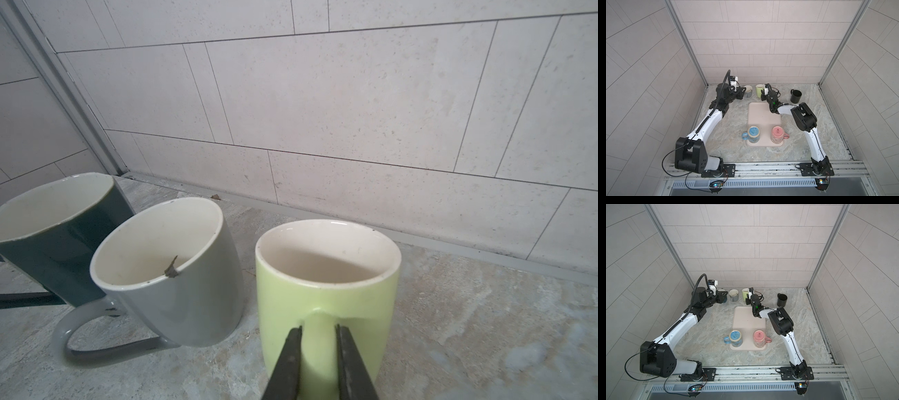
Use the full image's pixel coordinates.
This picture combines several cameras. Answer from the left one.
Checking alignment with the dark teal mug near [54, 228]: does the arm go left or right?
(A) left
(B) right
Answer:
(A)
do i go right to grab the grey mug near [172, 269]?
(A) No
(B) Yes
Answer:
(A)
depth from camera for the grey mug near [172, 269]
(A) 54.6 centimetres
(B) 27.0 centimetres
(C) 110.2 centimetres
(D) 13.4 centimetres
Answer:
(D)
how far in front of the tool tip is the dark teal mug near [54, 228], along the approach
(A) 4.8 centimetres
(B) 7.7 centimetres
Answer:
(B)
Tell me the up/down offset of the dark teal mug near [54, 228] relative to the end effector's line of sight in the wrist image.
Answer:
0.5 centimetres up.
